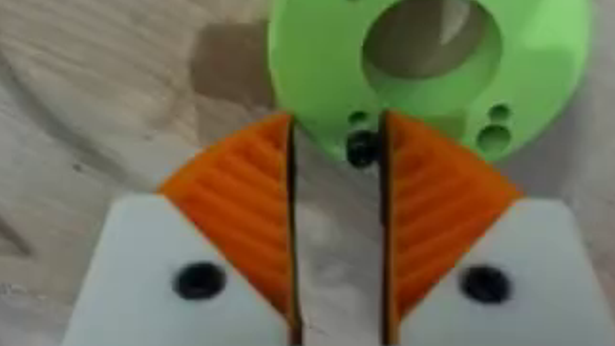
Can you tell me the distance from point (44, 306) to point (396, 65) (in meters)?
0.17

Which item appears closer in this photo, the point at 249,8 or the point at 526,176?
the point at 249,8

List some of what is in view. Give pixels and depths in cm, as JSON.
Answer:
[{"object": "small dark screw", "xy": [361, 151], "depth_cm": 20.8}, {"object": "bright green disc", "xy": [432, 12], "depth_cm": 19.6}]

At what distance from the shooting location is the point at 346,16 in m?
0.18

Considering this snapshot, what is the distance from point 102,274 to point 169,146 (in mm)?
83

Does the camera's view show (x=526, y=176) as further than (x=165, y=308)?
Yes

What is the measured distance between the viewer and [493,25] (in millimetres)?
187

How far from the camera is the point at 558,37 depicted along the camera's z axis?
0.18 m

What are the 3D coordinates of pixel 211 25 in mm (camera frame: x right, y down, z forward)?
(-28, -43, 202)

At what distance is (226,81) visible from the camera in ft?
0.70

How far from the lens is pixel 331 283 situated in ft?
0.87

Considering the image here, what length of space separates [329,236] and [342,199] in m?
0.02

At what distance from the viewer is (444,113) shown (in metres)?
0.20

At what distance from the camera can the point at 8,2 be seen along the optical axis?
0.20m

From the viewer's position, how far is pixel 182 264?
0.510 ft

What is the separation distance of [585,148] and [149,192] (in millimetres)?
145

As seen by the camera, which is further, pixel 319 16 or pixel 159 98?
pixel 159 98

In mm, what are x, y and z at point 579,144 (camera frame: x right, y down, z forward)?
(89, -9, 226)
